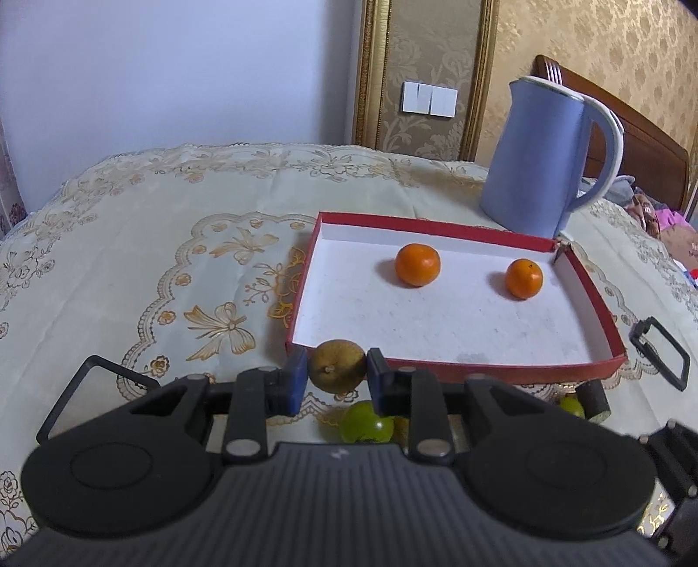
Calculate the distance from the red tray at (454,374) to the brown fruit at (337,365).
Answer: 123 mm
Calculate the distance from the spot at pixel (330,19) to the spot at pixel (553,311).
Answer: 899 mm
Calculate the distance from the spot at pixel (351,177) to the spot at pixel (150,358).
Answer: 416 mm
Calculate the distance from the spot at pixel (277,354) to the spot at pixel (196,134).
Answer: 852 mm
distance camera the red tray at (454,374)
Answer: 220 mm
